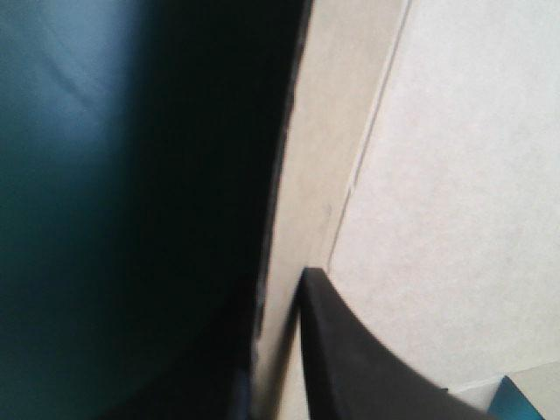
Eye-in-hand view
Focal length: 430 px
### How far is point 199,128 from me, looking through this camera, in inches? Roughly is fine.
Close to 5 inches.

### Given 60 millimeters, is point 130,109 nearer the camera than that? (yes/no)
No.

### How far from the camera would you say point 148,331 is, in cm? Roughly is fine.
14 centimeters or so.

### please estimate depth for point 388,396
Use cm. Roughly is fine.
Maybe 6 centimeters.

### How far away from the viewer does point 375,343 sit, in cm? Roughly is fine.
Its depth is about 8 centimeters.

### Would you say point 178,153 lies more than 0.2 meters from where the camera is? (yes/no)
No.

